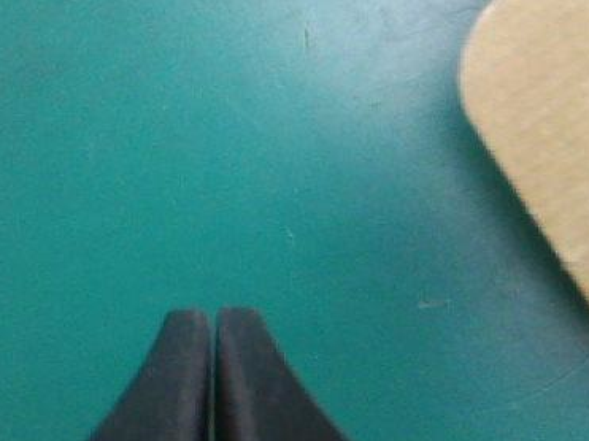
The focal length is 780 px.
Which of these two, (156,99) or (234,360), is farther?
(156,99)

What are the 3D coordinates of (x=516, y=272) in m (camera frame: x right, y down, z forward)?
(0.069, 0.016, 0.258)

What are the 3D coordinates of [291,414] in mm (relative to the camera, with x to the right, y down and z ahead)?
(-1, 21, 88)

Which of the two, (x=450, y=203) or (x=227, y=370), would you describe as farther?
(x=450, y=203)

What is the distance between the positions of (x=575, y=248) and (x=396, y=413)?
7.7cm

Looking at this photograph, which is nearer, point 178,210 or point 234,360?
point 234,360

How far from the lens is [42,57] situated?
269 mm

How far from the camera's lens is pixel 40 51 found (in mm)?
268

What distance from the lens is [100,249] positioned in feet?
0.901

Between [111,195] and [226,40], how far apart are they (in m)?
0.068

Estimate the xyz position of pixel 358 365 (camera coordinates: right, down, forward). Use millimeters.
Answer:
(20, 48, 268)

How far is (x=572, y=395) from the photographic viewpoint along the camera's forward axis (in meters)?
0.261

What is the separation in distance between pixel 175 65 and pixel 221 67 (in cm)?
1.6

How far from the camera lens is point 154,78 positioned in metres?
0.265

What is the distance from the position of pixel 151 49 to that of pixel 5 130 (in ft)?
0.204

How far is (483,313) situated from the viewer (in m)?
0.261

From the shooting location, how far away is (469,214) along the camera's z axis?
258 millimetres

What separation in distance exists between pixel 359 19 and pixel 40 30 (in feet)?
0.366

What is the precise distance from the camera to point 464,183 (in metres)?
0.256

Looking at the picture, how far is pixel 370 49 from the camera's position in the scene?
255 millimetres
